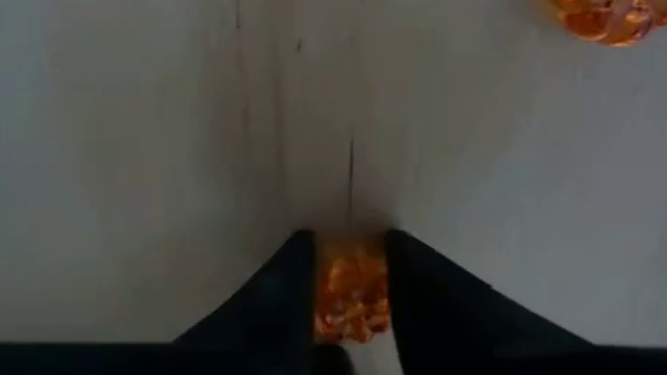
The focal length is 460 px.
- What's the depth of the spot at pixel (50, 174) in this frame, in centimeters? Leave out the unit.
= 8.6
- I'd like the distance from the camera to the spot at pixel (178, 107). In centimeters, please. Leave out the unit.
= 8.2
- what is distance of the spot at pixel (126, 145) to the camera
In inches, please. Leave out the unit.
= 3.3
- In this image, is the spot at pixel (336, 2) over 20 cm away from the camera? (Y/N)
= N.
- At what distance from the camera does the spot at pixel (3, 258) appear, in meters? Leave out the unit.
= 0.094
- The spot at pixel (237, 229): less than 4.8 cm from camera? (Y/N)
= N.
